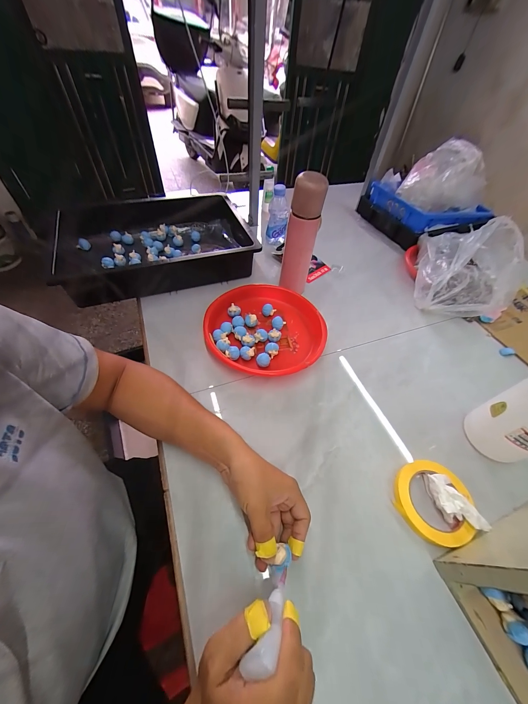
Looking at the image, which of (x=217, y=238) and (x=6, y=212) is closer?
(x=217, y=238)

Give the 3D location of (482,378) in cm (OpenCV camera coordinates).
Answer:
(45.6, 5.6, 53.3)

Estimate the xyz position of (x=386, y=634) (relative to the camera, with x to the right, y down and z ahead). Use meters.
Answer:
(0.144, 0.332, 0.300)

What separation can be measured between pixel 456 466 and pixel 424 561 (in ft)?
0.579

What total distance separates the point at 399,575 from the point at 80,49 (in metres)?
2.312

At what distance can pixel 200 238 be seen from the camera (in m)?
0.736

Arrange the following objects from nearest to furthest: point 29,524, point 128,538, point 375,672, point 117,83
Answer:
point 29,524, point 375,672, point 128,538, point 117,83

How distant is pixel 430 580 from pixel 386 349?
0.374 m

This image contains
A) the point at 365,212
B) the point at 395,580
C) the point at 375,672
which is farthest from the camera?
the point at 365,212

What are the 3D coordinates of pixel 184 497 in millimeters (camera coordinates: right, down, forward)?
(-120, 219, 384)

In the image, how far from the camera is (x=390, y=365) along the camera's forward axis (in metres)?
0.527

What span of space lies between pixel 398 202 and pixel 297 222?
0.499 metres

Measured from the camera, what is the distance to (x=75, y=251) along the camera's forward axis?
1.663 metres

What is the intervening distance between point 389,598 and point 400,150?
280.3 centimetres

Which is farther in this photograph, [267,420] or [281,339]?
[281,339]

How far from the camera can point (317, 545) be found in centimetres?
34.8

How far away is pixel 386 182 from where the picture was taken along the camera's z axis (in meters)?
0.860

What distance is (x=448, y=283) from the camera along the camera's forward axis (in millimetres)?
628

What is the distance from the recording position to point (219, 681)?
216 millimetres

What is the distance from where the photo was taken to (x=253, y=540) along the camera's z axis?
0.311 metres

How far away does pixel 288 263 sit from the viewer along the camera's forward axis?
1.983ft

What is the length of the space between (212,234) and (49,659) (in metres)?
0.833
